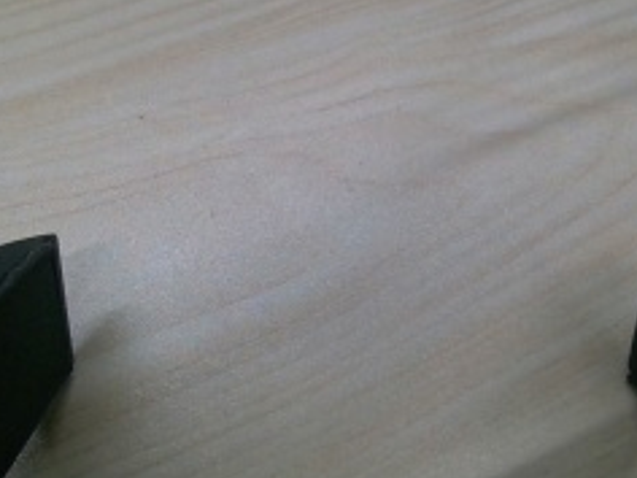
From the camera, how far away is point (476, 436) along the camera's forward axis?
0.097 meters

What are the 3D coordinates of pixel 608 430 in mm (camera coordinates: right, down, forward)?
(47, 31, 98)

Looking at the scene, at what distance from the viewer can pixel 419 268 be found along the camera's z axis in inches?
4.29

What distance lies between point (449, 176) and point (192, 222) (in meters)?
0.051

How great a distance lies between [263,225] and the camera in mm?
112

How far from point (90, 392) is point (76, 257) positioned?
0.084 feet

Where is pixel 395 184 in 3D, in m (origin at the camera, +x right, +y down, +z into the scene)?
(0.015, -0.011, 0.116)

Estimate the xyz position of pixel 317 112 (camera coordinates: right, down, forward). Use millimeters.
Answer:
(0, -27, 123)

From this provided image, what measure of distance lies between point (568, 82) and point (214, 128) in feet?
0.253

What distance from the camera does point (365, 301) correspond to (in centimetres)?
10.6

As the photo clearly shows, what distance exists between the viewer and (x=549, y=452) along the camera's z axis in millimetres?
96

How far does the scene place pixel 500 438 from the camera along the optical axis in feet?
0.317

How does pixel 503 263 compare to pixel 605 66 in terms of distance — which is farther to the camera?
pixel 605 66

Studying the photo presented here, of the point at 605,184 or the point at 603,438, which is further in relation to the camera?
the point at 605,184

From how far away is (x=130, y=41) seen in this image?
131mm

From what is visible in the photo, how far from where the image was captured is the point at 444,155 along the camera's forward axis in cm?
12.0

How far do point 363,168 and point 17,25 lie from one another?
0.287 ft

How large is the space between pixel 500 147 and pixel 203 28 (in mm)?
71

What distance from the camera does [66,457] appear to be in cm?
9.3

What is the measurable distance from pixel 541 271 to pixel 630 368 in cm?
2.2
